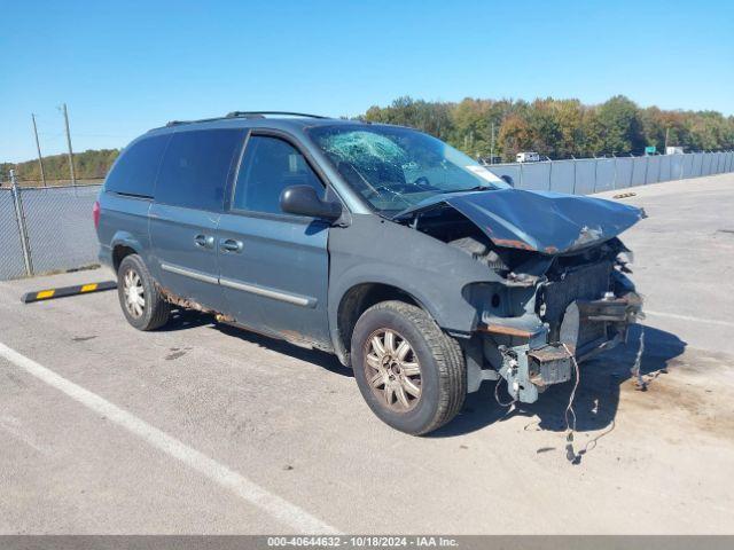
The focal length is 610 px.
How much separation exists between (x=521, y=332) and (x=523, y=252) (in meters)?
0.52

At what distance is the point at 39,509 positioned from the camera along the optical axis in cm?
310

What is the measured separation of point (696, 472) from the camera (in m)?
3.30

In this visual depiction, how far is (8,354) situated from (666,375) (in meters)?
5.75

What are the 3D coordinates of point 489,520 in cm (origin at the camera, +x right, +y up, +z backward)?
(59, -119, -293)

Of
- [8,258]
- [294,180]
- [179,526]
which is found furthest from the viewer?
[8,258]

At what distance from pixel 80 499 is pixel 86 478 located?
0.21m

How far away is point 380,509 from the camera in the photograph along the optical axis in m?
3.04

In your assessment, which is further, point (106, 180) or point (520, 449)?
point (106, 180)

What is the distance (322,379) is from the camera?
477 centimetres

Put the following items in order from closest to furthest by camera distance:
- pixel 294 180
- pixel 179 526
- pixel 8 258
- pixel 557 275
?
pixel 179 526 < pixel 557 275 < pixel 294 180 < pixel 8 258

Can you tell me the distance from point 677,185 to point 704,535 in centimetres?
3272

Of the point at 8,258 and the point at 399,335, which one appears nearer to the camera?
the point at 399,335

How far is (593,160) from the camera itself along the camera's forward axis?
85.6 ft

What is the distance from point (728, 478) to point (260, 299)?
3.18 metres

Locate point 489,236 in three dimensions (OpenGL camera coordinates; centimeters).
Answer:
(66, 21, -326)

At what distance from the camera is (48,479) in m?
3.39

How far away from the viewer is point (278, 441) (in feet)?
12.4

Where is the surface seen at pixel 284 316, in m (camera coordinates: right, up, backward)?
(-0.60, -0.31, -4.45)

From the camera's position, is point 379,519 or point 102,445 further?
point 102,445

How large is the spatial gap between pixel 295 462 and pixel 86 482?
1.15 meters

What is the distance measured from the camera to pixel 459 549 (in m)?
2.73

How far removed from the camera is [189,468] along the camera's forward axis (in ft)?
11.4
